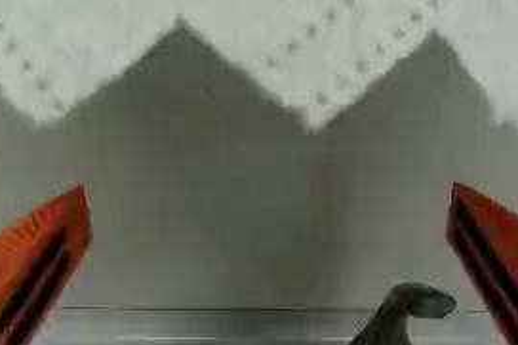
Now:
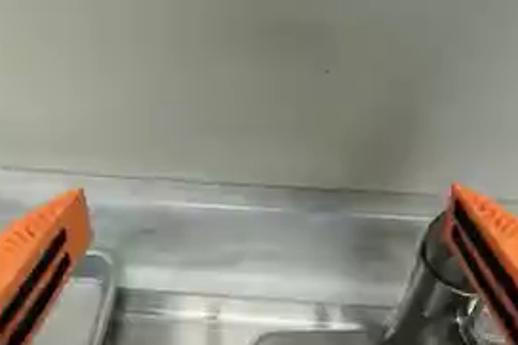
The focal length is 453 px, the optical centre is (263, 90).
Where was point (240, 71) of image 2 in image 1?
[143, 193]
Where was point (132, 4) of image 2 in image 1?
[22, 131]
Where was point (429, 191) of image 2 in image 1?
[359, 306]
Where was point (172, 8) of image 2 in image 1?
[64, 134]
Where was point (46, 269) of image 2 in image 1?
on the gripper
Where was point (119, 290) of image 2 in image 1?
out of view
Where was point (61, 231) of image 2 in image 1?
on the gripper
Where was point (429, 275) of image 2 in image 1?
out of view
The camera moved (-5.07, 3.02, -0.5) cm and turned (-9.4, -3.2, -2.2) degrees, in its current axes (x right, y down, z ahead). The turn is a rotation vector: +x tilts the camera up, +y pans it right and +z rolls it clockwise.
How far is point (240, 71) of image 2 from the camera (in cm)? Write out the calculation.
In image 1: (143, 193)
Lens distortion: small
With the camera's turn undone = (143, 193) rotated by (9.4, 3.2, 2.2) degrees = (170, 112)
Shift in x = 170 − 240 = -70 px
Pixels from centre = 170 − 263 = -93 px
Depth = (focal length × move right − pixels from centre × move ahead) / shift = (453 × (-5.07) − (-93) × (-0.5)) / (-70) = (-2296.71 − 46.5) / (-70) = -2343.21 / (-70) = 33.5 cm
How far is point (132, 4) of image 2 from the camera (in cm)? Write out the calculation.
In image 1: (22, 131)
Lens distortion: small
With the camera's turn undone = (22, 131) rotated by (9.4, 3.2, 2.2) degrees = (54, 48)
Shift in x = 54 − 132 = -78 px
Pixels from centre = 54 − 263 = -209 px
Depth = (focal length × move right − pixels from centre × move ahead) / shift = (453 × (-5.07) − (-209) × (-0.5)) / (-78) = (-2296.71 − 104.5) / (-78) = -2401.21 / (-78) = 30.8 cm
